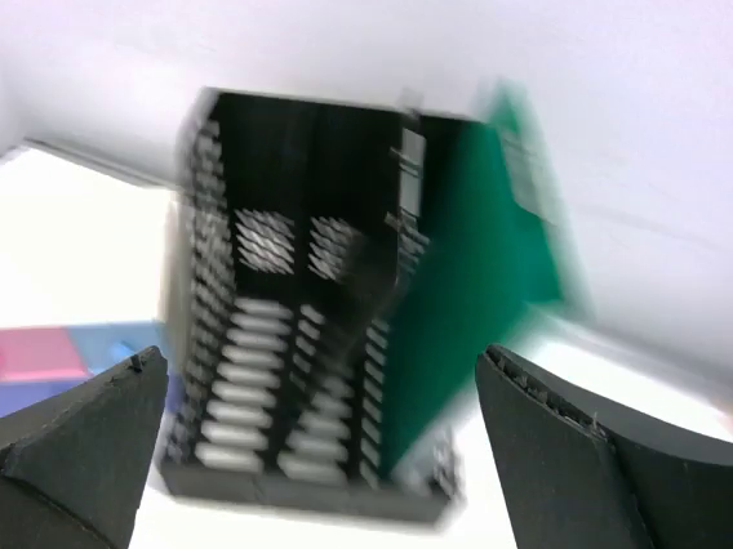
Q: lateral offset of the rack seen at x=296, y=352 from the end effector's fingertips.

left: 3.0 centimeters

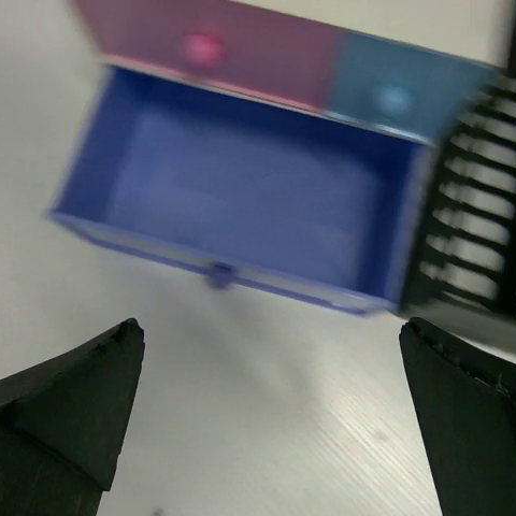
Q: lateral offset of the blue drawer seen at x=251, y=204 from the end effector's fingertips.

left: 1.7 centimeters

